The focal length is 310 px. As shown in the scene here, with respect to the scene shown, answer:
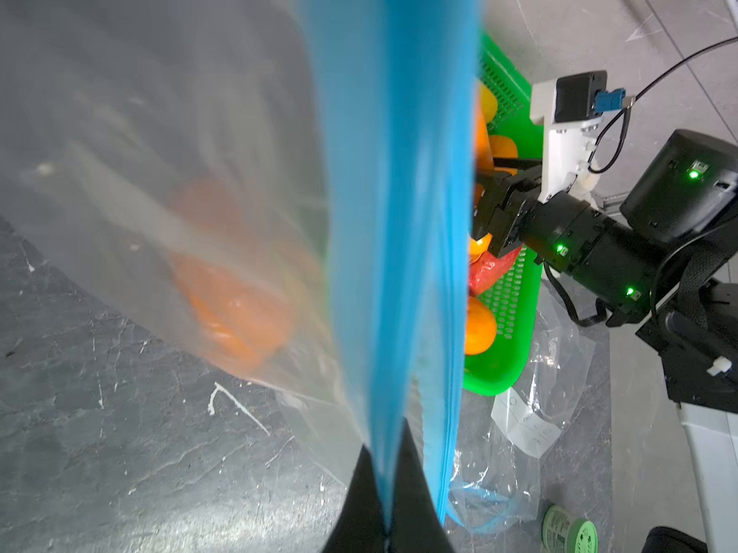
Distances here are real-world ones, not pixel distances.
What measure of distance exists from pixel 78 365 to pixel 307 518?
0.236 meters

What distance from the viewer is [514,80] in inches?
14.88

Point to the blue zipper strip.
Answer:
(395, 238)

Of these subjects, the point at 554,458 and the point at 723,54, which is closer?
the point at 723,54

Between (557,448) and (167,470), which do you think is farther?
(557,448)

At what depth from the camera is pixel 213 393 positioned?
286 mm

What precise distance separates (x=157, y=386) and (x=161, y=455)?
5.1 centimetres

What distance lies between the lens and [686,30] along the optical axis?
0.326 m

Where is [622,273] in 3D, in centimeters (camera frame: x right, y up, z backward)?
(19.0, 0.3, -21.9)

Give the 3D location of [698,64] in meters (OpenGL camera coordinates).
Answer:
(0.427, 0.257, -0.363)

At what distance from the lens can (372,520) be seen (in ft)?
0.208

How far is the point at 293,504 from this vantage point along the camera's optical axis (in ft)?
1.027

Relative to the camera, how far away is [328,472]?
0.331 meters

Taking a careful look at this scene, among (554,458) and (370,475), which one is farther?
(554,458)

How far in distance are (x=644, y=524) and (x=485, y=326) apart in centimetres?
64.0

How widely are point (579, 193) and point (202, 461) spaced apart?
1.279ft

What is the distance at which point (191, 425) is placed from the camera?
277 mm

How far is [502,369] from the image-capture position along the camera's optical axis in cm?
34.5
